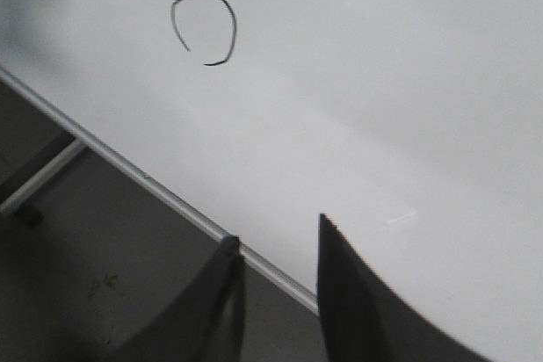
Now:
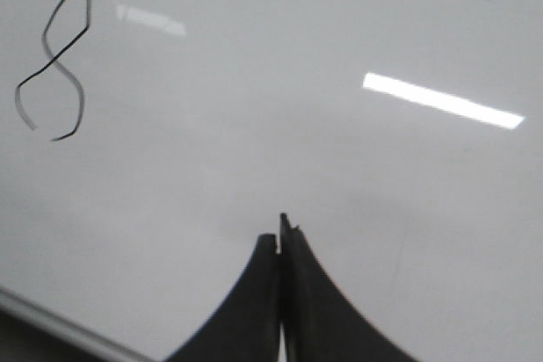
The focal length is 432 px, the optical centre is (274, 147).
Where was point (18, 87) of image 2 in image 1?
[174, 5]
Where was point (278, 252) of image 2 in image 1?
on the gripper
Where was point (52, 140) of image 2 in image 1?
[206, 64]
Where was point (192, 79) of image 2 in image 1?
[355, 19]
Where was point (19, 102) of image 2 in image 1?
[175, 21]
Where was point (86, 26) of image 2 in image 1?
out of view
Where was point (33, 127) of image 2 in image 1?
[189, 49]
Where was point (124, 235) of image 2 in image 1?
[268, 167]
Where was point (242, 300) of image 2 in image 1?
on the gripper
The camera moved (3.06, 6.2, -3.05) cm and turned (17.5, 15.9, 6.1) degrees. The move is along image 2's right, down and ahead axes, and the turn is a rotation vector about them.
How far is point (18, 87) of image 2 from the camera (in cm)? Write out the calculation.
In image 1: (174, 5)
Lens distortion: small
With the camera's turn undone = (174, 5) rotated by (-17.5, -15.9, -6.1) degrees = (35, 153)
Shift in y = 153 − 87 = 66 px
Pixels from centre = 153 − 147 = 6 px
Depth = (focal length × move down − pixels from centre × move ahead) ÷ shift = (432 × 6.2 − 6 × (-3.05)) ÷ 66 = (2678.4 − (-18.3)) ÷ 66 = 2696.7 ÷ 66 = 40.9 cm
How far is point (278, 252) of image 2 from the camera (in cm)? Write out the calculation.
In image 1: it moves with the camera, so can't triangulate
Depth ≈ 10.1 cm
